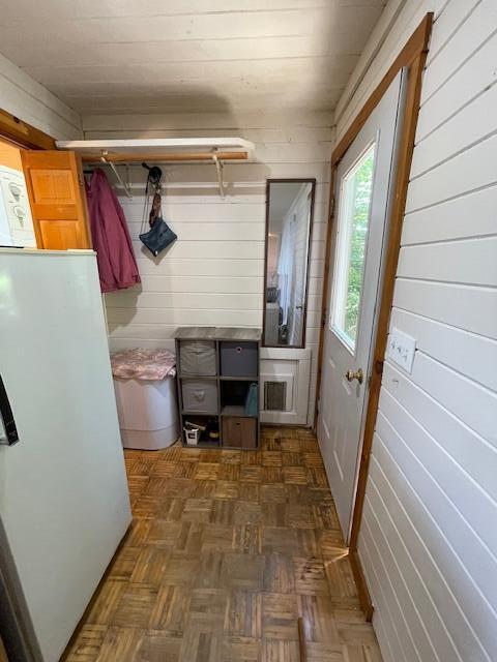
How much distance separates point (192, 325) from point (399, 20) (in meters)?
2.00

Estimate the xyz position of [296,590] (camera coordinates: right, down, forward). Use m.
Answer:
(0.22, 1.18, 1.29)

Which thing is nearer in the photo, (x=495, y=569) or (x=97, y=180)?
(x=495, y=569)

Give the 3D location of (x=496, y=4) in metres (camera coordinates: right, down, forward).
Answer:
(0.53, -0.70, 0.60)

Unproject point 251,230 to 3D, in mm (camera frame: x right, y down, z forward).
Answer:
(20, -769, 2160)

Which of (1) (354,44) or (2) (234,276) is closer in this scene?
(1) (354,44)

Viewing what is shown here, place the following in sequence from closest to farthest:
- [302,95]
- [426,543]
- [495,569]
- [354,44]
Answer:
[495,569], [426,543], [354,44], [302,95]

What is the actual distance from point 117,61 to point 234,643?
2.74m

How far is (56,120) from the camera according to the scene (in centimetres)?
186

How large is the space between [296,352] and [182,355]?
92 cm

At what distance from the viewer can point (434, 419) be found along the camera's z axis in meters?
0.79

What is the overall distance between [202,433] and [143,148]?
2103mm

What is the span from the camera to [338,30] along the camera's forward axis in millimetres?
1267

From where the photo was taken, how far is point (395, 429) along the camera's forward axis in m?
1.01

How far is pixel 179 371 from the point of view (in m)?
2.14

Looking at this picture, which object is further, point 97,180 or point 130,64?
point 97,180

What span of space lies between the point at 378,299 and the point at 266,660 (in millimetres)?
1436

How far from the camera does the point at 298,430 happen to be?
250cm

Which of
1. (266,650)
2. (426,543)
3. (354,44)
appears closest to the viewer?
(426,543)

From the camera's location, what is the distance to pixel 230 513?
5.51 ft

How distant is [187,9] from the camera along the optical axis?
1.17 meters

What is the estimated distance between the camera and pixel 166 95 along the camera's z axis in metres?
1.79

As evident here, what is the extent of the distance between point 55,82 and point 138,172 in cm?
61
